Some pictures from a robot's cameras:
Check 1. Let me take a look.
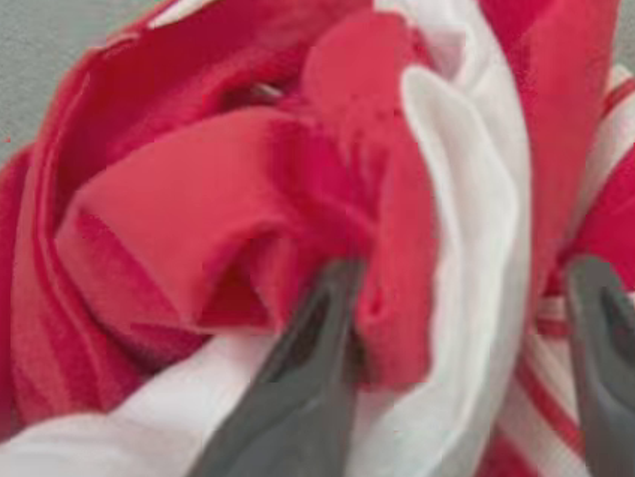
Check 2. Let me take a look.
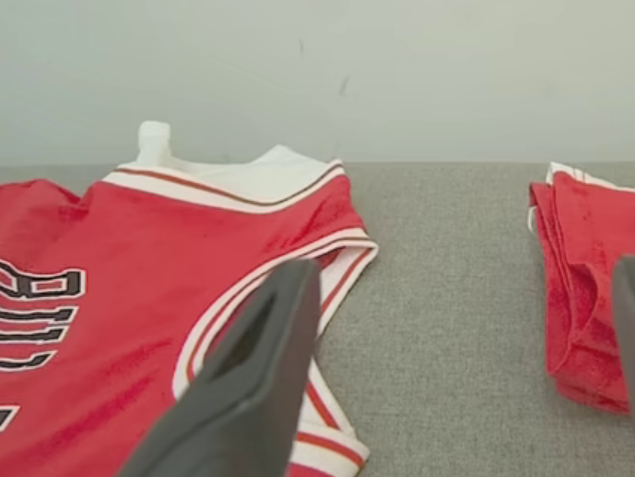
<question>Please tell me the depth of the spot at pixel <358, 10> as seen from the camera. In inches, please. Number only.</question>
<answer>23.6</answer>
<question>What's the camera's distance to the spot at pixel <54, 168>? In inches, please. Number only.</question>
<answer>21.9</answer>
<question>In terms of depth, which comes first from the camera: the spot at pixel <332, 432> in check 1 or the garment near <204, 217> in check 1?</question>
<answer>spot at pixel <332, 432> in check 1</answer>
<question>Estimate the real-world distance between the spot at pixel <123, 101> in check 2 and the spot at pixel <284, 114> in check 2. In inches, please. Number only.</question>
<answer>5.6</answer>
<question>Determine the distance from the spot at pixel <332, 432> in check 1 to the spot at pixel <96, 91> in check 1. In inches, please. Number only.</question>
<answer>3.5</answer>
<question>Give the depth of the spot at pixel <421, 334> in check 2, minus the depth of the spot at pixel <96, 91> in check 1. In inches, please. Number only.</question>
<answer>6.9</answer>
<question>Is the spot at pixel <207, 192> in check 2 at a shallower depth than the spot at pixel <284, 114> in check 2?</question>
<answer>Yes.</answer>
